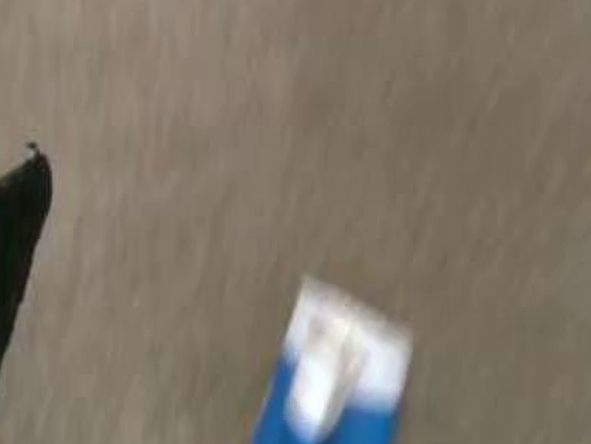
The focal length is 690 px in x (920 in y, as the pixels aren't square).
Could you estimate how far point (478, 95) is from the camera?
35.9cm

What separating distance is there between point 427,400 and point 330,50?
0.157m

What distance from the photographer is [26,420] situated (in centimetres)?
41.6

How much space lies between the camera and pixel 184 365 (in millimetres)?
387

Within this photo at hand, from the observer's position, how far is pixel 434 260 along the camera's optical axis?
1.150 ft

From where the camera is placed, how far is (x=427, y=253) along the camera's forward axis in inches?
13.87

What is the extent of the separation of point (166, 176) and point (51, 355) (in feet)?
0.356

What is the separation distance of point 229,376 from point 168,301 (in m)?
0.052

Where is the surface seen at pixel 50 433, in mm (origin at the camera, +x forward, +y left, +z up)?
(409, 147, -94)

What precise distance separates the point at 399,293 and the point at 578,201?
3.64 inches

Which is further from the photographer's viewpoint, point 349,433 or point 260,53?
point 260,53

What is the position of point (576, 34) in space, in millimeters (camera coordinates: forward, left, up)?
(347, -141, 71)

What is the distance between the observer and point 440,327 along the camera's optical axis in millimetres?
343

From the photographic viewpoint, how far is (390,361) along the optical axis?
1.009 feet

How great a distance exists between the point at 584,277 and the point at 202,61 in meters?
0.237

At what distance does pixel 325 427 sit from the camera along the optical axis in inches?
11.71

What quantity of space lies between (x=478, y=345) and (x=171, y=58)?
0.229 meters

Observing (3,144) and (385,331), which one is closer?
(385,331)

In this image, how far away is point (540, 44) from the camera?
1.158 ft

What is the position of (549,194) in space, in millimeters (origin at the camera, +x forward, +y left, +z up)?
(337, -123, 10)
